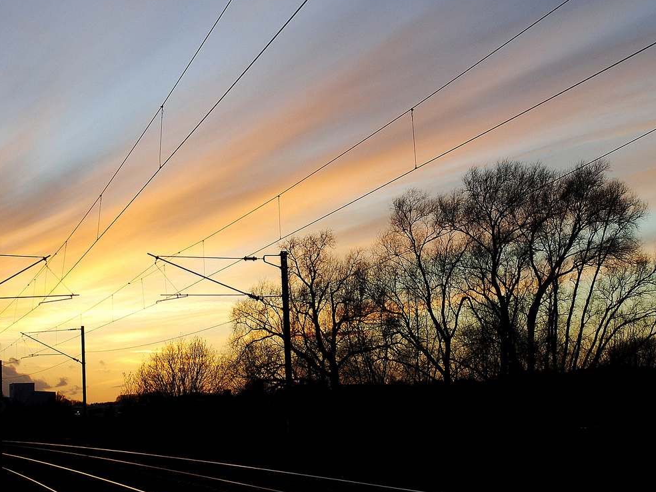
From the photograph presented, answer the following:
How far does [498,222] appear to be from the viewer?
4341cm

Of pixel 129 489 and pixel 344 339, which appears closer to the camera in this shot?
pixel 129 489

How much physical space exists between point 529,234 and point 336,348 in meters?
17.9

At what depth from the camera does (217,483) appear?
2366cm

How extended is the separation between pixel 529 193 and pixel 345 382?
2008cm

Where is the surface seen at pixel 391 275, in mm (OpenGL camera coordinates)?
(4468, -2037, -49828)

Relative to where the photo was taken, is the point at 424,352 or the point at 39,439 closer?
the point at 424,352

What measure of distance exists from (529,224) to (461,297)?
6398 mm

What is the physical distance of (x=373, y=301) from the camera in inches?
2029

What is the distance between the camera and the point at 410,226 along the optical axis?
47.8 meters

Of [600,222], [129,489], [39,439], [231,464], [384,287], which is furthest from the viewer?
[39,439]

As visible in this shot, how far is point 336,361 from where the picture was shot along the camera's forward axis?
174 feet

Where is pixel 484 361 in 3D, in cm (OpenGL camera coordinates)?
(953, -700, -4295)

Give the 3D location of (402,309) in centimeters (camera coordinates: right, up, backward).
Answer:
(518, -439, -4944)

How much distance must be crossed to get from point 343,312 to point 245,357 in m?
8.27

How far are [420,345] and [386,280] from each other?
206 inches

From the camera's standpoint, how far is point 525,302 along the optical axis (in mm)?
42384

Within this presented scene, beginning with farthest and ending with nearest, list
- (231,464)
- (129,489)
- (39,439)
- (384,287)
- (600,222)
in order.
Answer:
(39,439)
(384,287)
(600,222)
(231,464)
(129,489)

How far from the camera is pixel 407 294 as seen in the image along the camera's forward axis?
1918 inches

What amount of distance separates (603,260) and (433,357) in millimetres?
13036

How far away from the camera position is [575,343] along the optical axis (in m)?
41.7

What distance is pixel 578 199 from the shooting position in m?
41.6

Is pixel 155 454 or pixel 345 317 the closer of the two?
pixel 155 454
